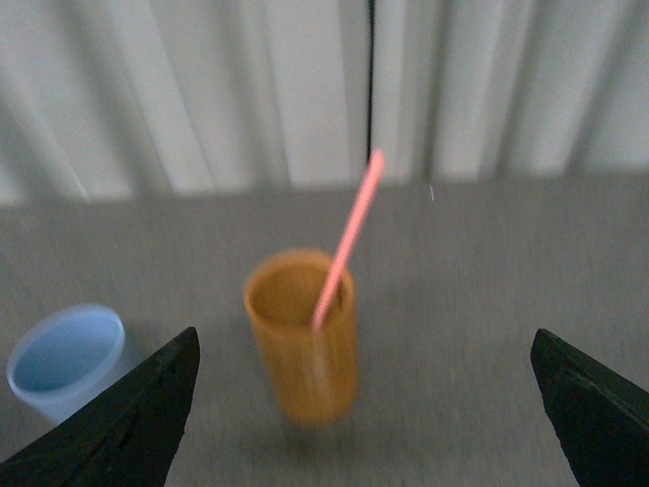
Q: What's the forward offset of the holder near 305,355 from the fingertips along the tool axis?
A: About 12.4 centimeters.
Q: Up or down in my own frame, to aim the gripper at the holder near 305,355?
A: Down.
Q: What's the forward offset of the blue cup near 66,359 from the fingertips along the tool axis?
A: About 16.4 centimeters.
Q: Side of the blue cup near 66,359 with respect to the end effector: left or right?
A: Left.
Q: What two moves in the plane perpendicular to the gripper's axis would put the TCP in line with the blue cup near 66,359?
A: 22.3 centimeters to the left and 17.6 centimeters down.
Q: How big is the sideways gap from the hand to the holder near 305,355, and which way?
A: 2.1 centimeters to the left.
